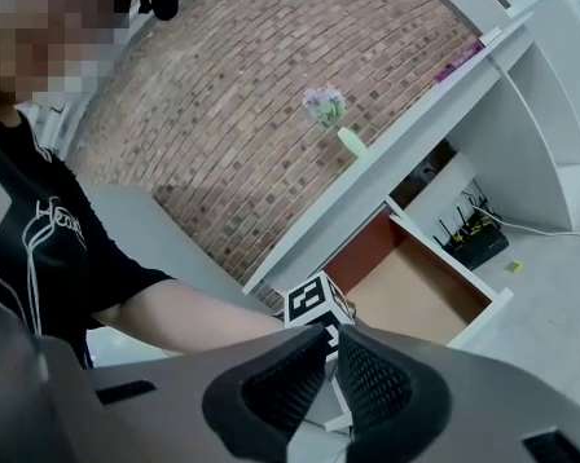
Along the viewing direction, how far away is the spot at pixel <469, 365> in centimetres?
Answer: approx. 4.8 centimetres
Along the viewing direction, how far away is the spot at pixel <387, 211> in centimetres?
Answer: approx. 40.2 centimetres
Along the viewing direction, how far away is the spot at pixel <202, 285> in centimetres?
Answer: approx. 90.8 centimetres
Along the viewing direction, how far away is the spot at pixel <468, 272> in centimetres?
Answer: approx. 22.7 centimetres
